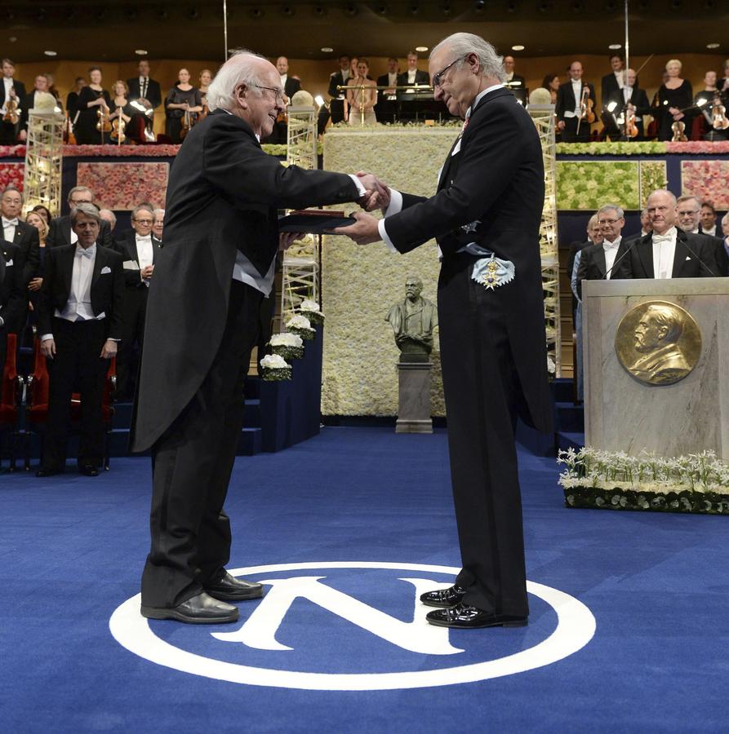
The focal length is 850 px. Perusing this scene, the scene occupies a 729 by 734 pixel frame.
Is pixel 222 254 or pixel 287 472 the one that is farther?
pixel 287 472

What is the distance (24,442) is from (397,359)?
650 centimetres

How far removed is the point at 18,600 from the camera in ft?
8.34

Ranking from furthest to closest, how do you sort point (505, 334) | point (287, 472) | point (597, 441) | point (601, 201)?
point (601, 201), point (287, 472), point (597, 441), point (505, 334)

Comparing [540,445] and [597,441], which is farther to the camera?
[540,445]

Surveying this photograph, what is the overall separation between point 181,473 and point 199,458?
63 mm

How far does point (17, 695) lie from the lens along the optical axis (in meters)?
1.76

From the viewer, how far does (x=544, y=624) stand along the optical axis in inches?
91.0

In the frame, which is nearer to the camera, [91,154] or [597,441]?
[597,441]

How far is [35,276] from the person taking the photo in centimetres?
646

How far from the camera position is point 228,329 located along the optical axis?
246 centimetres

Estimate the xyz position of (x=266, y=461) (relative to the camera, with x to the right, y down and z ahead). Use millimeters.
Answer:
(-770, 741, 6656)

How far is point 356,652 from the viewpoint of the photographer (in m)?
2.06

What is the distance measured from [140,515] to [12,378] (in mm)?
2196

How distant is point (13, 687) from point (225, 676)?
0.45m

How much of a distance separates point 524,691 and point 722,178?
12.4 m

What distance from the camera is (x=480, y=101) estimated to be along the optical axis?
2.41 meters

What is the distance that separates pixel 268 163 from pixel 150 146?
11.2 metres

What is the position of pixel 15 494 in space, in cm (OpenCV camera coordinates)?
(-198, 72, 479)

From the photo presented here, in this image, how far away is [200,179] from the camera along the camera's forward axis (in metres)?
2.40

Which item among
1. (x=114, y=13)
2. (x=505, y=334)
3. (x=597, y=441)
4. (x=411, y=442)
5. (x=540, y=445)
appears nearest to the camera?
(x=505, y=334)

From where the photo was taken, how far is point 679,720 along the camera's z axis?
5.40 feet

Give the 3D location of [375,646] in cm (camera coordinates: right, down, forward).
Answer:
(3, 70, 211)
